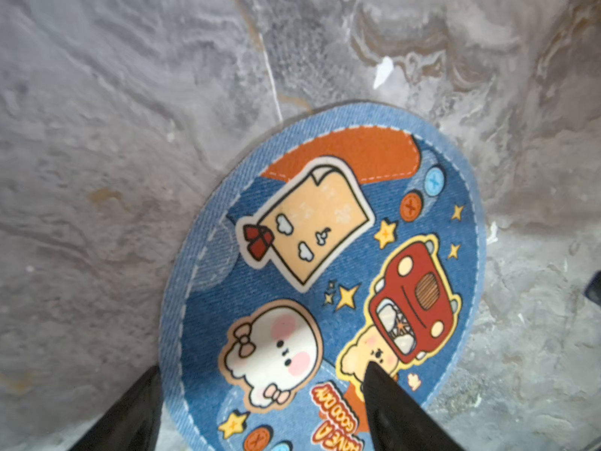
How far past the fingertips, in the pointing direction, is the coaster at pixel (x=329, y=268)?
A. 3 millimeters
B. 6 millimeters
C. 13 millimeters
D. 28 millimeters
D. 28 millimeters
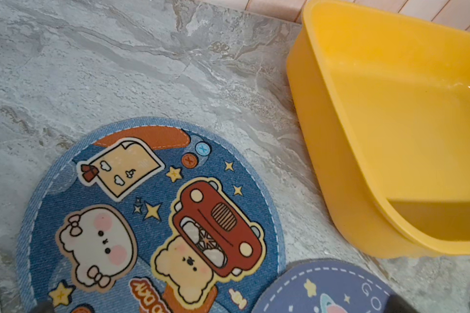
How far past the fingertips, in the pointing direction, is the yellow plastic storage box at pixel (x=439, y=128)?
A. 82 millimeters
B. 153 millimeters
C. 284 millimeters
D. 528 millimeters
C. 284 millimeters
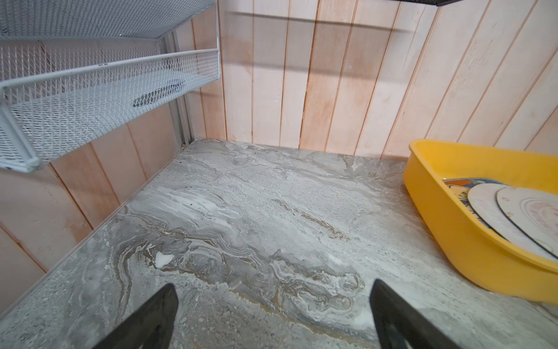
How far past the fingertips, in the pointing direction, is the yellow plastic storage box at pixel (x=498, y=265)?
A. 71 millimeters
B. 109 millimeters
A. 71 millimeters
